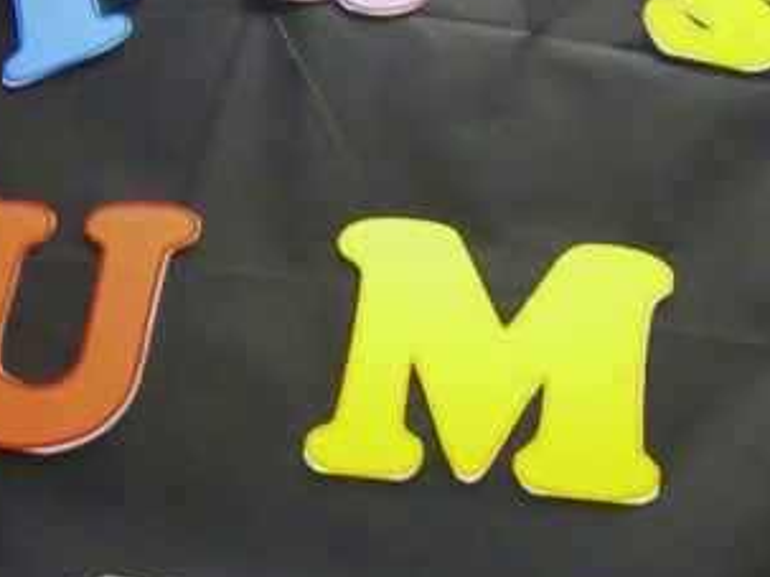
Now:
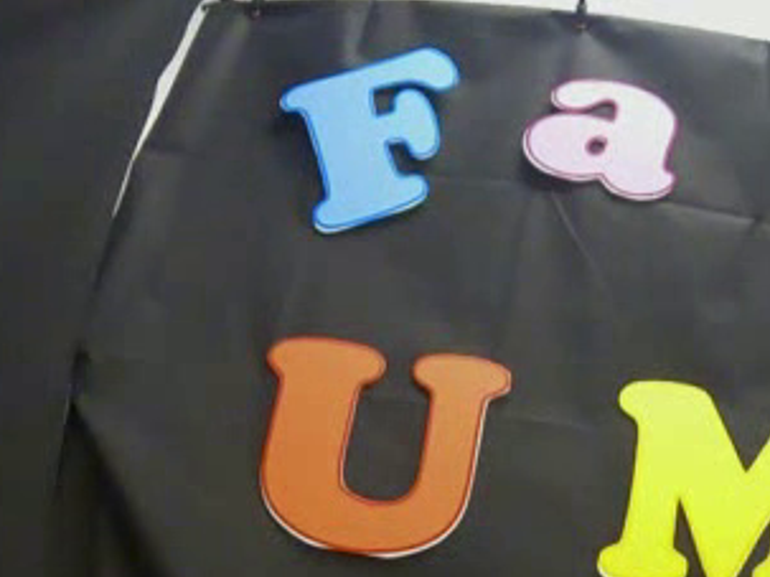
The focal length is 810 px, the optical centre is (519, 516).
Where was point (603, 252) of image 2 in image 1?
[332, 76]
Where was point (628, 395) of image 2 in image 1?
[351, 236]
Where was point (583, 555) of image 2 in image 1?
[286, 440]
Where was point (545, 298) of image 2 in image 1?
[253, 131]
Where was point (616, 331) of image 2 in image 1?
[340, 164]
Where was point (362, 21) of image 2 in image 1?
out of view
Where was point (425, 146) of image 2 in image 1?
out of view
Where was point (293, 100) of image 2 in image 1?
out of view
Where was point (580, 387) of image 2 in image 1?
[289, 230]
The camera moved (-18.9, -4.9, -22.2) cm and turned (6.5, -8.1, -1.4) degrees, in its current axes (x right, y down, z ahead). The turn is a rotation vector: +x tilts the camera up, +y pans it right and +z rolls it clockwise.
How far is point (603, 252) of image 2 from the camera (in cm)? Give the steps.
In image 1: (332, 76)
Lens distortion: too large to triangulate
Depth ≈ 101.1 cm
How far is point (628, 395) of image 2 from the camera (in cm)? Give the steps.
In image 1: (351, 236)
Lens distortion: too large to triangulate
Depth ≈ 99.4 cm
